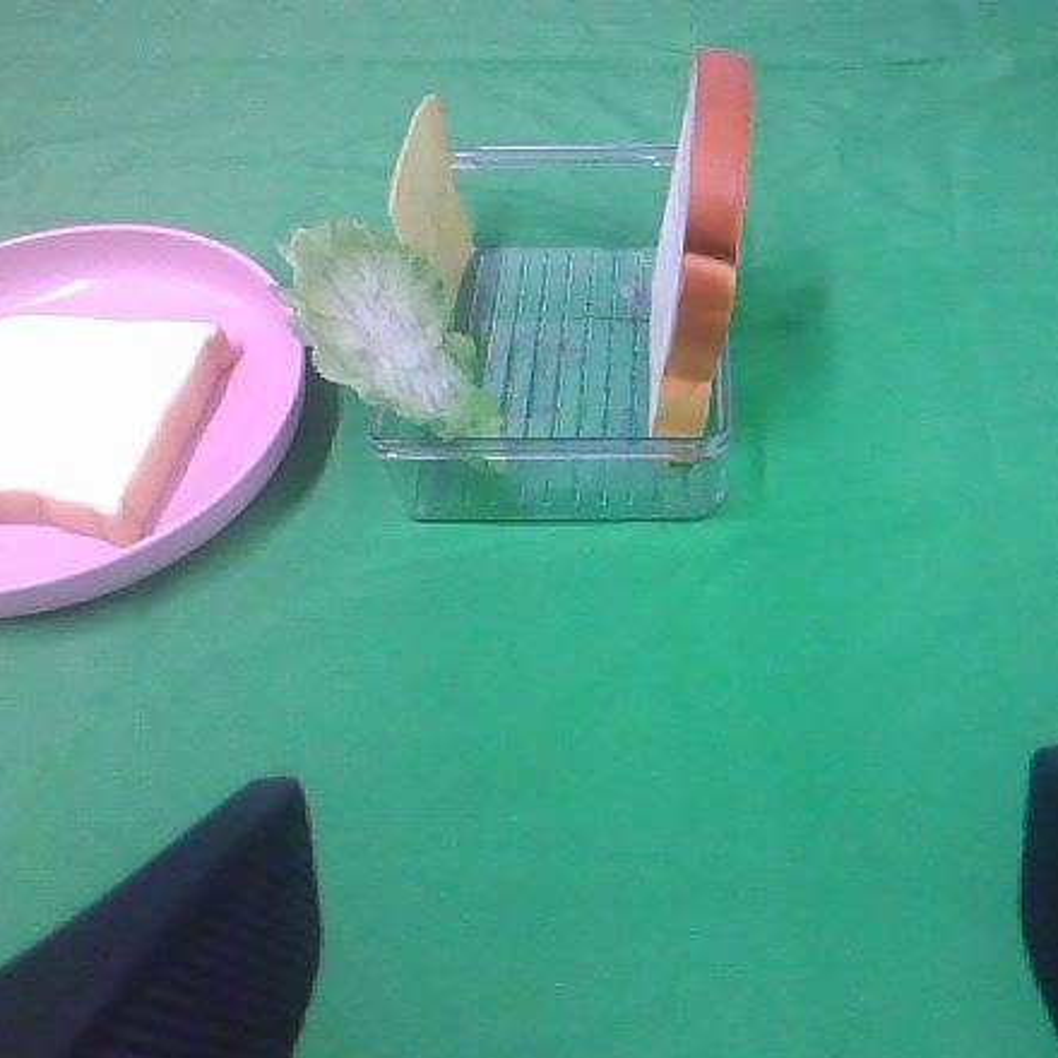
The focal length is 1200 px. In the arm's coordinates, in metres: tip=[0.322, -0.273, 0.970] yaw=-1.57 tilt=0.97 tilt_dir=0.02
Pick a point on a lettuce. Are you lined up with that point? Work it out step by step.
Lettuce: pixel (383, 328)
Where the gripper would land if it went straight down: below the image
Offset right in the image ≈ -0.099 m
Offset up in the image ≈ 0.275 m
Image right, in the arm's axes = (cos(yaw), sin(yaw)) = (cos(-1.57), sin(-1.57)) = (0.001, -1.000)
Image up, in the arm's axes = (-sin(yaw), cos(yaw)) = (1.000, 0.001)
Move = offset right · image right + offset up · image up = -0.099 · (0.001, -1.000) + 0.275 · (1.000, 0.001) = (0.275, 0.099) m
Goal = tip + move = (0.322, -0.273) + (0.275, 0.099) = (0.597, -0.174) m
Distance to move = √(0.275² + 0.099²) = 0.292 m
Lined up (within 0.02 m)? 0.292 ≥ 0.02, so no
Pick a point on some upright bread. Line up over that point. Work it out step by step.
Upright bread: pixel (700, 263)
Where the gripper would land if it went straight down: below the image
Offset right in the image ≈ 0.017 m
Offset up in the image ≈ 0.263 m
Image right, in the arm's axes = (cos(yaw), sin(yaw)) = (cos(-1.57), sin(-1.57)) = (0.001, -1.000)
Image up, in the arm's axes = (-sin(yaw), cos(yaw)) = (1.000, 0.001)
Move = offset right · image right + offset up · image up = 0.017 · (0.001, -1.000) + 0.263 · (1.000, 0.001) = (0.263, -0.017) m
Goal = tip + move = (0.322, -0.273) + (0.263, -0.017) = (0.585, -0.290) m
Distance to move = √(0.263² + (-0.017)²) = 0.264 m
Lined up to begin with (within 0.02 m)? 0.264 ≥ 0.02, so no
